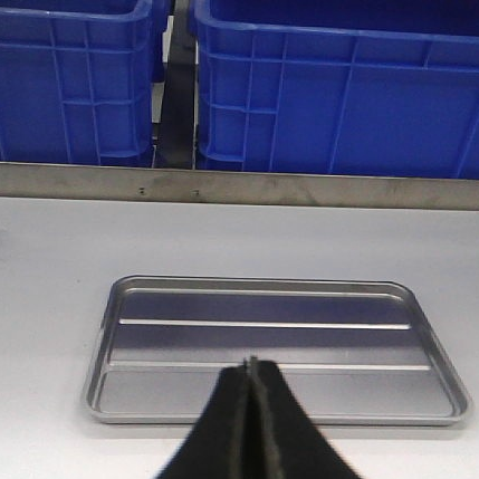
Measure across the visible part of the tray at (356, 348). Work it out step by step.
True span ≈ 23.9 cm
Edges: (96, 349), (444, 351)
Apparent span = sqrt((444 - 96)^2 + (351 - 349)^2) = 348 px
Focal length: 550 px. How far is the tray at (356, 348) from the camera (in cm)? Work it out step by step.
Distance = focal length * true span / apparent span = 550 * 23.9 / 348 = 37.8 cm
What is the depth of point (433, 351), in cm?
38.9
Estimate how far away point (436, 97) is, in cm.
53.9
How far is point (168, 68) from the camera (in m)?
0.78
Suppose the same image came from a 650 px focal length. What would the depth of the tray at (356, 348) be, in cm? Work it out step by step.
Distance = focal length * true span / apparent span = 650 * 23.9 / 348 = 44.6 cm
